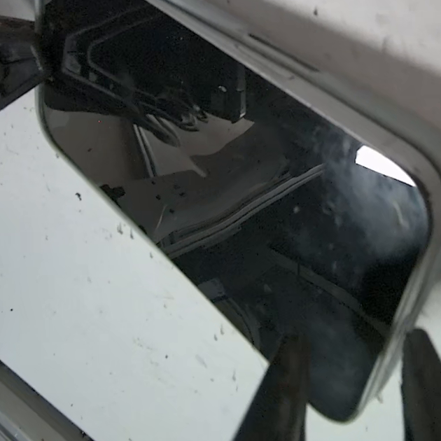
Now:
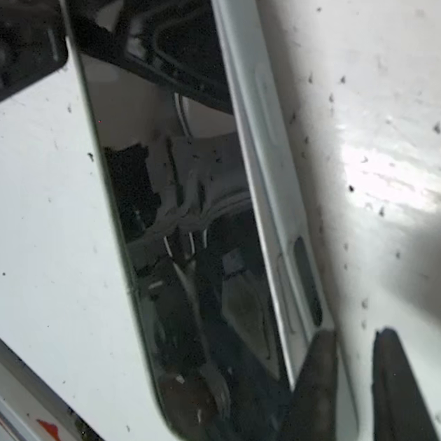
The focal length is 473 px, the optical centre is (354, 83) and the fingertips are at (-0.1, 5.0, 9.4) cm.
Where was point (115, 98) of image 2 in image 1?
[92, 147]
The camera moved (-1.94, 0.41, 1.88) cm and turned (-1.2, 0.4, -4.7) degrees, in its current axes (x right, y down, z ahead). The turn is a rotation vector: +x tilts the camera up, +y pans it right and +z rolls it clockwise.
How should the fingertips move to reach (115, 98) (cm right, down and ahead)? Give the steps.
Same point in image 1: (92, 147)
Lens distortion: small
Without the rotation = (92, 147) rotated by (1.2, -0.4, 4.7) degrees = (84, 115)
Shift in x = 84 - 115 = -31 px
Pixels from centre = 84 - 354 = -270 px
Depth = (focal length × move right - pixels from centre × move ahead) / shift = (473 × (-1.94) - (-270) × 1.88) / (-31) = (-917.62 - (-507.6)) / (-31) = -410.02 / (-31) = 13.2 cm
Right of the camera = (x - centre x) × depth / focal length = (115 - 354) × 13.2 / 473 = -6.7 cm
Down from the camera = (y - centre y) × depth / focal length = (98 - 83) × 13.2 / 473 = 0.4 cm
From the fingertips = (right, down, depth) - fingertips = (-6.7, 0.4, 13.2) - (-0.1, 5.0, 9.4) = (-6.6, -4.6, 3.8) cm
Would the fingertips close on that exact spot? no
